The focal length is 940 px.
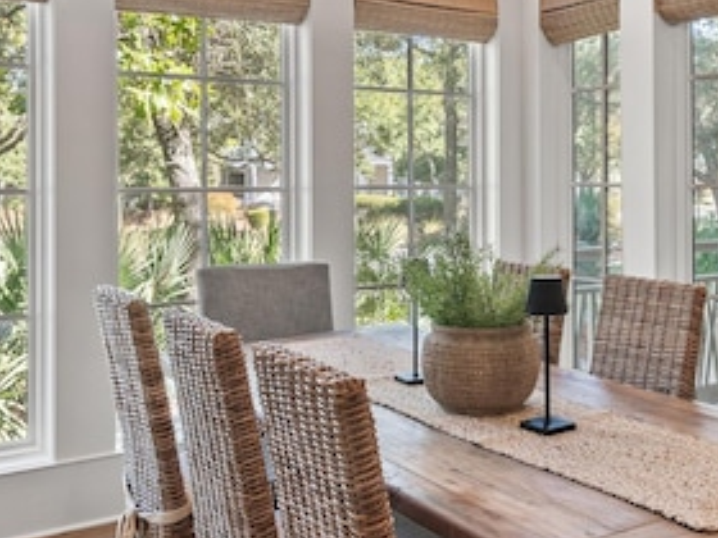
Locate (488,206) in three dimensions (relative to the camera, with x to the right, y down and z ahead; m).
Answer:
(0.68, -0.33, 4.83)

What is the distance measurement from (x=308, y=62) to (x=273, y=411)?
108 inches

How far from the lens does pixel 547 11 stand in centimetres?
457

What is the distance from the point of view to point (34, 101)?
12.2ft

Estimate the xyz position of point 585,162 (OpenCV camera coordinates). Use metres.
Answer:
(1.14, -0.54, 4.62)

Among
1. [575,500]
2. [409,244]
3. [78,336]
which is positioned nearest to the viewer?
[575,500]

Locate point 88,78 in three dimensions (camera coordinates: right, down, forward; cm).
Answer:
(-102, -74, 371)

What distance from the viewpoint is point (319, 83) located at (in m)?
4.19

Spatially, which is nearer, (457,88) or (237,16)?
(237,16)

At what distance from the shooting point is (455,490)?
6.05 feet

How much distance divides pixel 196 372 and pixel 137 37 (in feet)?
7.49

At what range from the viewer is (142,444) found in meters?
2.50

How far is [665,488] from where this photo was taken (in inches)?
69.9

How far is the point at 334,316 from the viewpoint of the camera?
4.29 m

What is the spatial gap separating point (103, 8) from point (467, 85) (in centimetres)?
188

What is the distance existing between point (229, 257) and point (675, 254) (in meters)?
1.94

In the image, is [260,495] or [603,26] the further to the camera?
[603,26]

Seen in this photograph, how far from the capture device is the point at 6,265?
3763 millimetres

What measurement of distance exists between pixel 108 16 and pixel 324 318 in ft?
4.74

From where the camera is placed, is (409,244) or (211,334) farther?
(409,244)

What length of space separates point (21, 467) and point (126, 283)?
77 centimetres

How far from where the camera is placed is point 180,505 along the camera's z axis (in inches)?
95.9

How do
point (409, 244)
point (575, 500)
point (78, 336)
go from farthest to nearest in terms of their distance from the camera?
1. point (409, 244)
2. point (78, 336)
3. point (575, 500)
